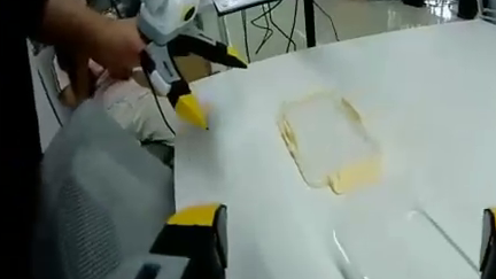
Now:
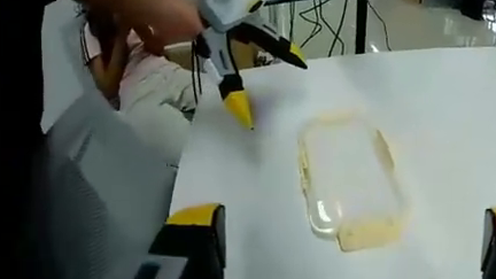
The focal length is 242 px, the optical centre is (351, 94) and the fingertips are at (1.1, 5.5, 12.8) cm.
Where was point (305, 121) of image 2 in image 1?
[280, 106]
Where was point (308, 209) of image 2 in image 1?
[298, 168]
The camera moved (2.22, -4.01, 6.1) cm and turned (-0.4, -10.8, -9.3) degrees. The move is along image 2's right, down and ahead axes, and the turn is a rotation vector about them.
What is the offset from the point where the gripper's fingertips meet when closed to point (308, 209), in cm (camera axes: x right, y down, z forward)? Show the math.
Match in image 1: (298, 168)
Lens distortion: too large to triangulate
Estimated depth ≈ 23.6 cm
Right of the camera ≈ -4.6 cm
Down from the camera ≈ 12.3 cm
Offset = (right, down, depth) − fingertips = (-4.6, 12.3, 23.6) − (1.1, 5.5, 12.8) = (-5.7, 6.8, 10.8) cm
Between the fingers? no
